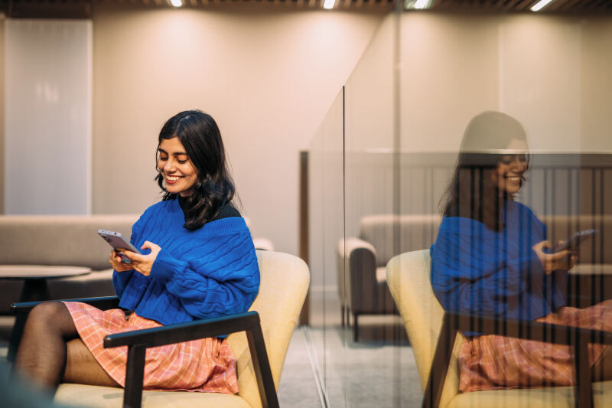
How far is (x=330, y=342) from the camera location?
2354mm

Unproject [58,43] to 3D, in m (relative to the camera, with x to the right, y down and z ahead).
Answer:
(-2.43, -1.58, 5.00)

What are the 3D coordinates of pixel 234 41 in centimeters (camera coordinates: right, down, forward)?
(-73, -166, 520)

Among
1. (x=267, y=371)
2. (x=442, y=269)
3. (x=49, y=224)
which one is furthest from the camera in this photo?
(x=49, y=224)

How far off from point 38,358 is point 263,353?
565mm

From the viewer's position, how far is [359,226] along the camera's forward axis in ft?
5.49

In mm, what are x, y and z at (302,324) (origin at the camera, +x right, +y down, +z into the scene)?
(-26, 926, 3898)

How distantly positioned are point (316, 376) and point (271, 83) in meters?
3.26

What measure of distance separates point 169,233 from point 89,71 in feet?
13.1

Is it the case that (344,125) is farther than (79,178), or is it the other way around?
(79,178)

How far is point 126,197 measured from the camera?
17.0 ft

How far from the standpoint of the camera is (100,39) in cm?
515

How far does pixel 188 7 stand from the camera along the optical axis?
5.20 m

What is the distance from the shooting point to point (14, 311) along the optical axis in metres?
1.45

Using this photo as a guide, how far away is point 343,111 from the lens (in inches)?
76.1

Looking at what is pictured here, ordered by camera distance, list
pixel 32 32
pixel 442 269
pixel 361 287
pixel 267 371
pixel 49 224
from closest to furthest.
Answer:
1. pixel 442 269
2. pixel 267 371
3. pixel 361 287
4. pixel 49 224
5. pixel 32 32

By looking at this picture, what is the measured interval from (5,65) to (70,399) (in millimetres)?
4803

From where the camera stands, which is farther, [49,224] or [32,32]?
[32,32]

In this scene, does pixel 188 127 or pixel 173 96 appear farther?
pixel 173 96

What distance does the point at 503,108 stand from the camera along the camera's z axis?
748mm

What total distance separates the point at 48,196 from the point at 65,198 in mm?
162

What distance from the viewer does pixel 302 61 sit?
5.23 m

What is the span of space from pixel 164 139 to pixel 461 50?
111 cm
